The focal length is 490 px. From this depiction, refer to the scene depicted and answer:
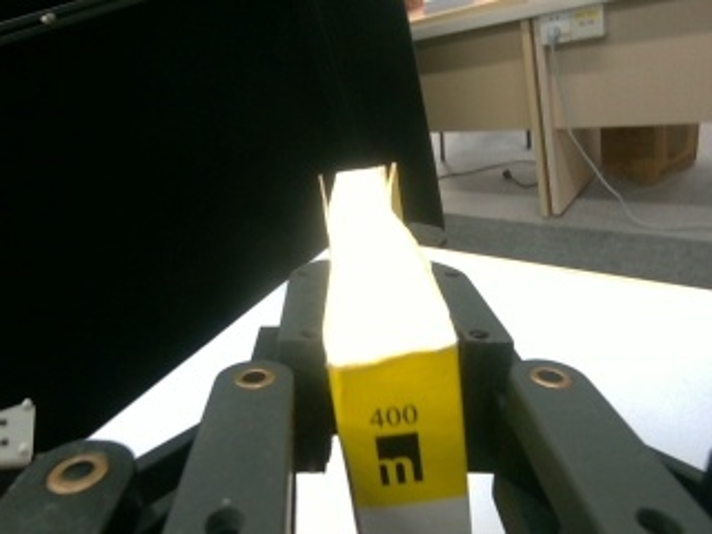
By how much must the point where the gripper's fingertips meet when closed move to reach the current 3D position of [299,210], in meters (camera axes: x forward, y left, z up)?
(1.386, 0.180, 0.183)

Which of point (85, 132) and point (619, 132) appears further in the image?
point (619, 132)

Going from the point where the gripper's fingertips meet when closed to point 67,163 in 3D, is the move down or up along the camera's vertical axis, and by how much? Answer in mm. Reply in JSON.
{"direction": "up", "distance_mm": 232}

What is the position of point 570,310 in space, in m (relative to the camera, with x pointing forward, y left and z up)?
(0.407, -0.176, -0.036)

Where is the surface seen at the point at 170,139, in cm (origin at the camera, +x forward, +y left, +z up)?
(117.5, 46.2, 31.8)

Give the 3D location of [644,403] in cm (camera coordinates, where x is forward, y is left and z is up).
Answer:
(31.7, -18.3, -8.7)

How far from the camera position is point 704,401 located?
30.9cm

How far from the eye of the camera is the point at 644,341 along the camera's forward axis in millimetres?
360

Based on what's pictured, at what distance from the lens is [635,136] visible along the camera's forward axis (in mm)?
1702

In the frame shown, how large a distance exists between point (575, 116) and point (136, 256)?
1323 mm

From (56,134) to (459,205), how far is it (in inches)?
57.06

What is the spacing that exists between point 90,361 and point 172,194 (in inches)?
17.55

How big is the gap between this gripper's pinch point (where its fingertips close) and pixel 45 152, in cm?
111.3

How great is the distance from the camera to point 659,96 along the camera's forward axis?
1.334 metres

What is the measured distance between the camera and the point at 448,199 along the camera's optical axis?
2067 mm

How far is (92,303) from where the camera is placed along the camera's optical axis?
3.546ft

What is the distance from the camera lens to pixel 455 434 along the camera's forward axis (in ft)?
0.224

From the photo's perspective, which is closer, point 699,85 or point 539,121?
point 699,85

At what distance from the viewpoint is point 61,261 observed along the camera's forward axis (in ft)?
3.360

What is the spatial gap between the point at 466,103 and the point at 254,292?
976 mm

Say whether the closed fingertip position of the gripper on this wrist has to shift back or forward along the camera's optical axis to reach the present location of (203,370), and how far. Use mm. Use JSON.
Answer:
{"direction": "forward", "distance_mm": 365}

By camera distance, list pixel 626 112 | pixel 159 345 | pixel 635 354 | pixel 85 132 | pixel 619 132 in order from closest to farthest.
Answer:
1. pixel 635 354
2. pixel 85 132
3. pixel 159 345
4. pixel 626 112
5. pixel 619 132

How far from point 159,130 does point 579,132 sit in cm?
134.7

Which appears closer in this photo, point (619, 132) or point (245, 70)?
point (245, 70)

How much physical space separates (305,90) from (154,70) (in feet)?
1.531

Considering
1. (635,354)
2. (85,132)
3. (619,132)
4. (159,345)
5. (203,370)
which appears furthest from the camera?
(619,132)

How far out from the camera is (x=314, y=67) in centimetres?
143.9
